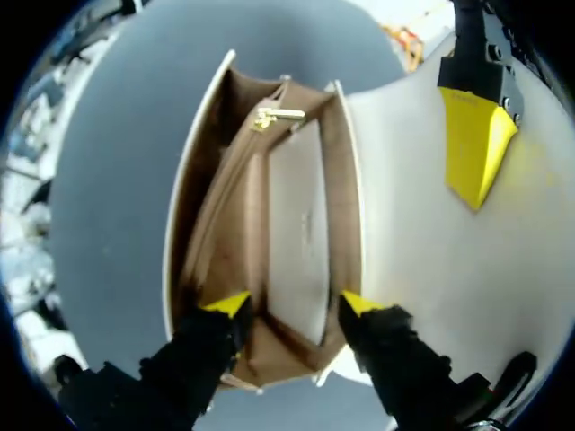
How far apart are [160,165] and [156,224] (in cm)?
5.9

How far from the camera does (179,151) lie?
0.159 metres

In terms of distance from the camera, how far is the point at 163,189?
0.502ft

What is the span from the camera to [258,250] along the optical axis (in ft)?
0.588

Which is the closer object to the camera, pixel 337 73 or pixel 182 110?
pixel 182 110

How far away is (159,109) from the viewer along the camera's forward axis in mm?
146

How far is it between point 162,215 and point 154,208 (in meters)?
0.012

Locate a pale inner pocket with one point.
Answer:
(300, 233)

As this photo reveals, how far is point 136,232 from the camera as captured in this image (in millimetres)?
141

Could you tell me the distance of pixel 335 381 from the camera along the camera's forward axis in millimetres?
226

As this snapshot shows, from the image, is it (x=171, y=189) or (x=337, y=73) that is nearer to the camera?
(x=171, y=189)

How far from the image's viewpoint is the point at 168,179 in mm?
155

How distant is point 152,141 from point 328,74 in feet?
0.865

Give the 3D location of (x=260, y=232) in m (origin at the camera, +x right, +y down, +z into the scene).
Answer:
(-0.034, 0.009, 0.179)

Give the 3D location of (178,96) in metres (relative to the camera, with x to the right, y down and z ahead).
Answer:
(-0.136, -0.146, 0.153)

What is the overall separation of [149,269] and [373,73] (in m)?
0.476

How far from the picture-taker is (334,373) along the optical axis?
225 mm
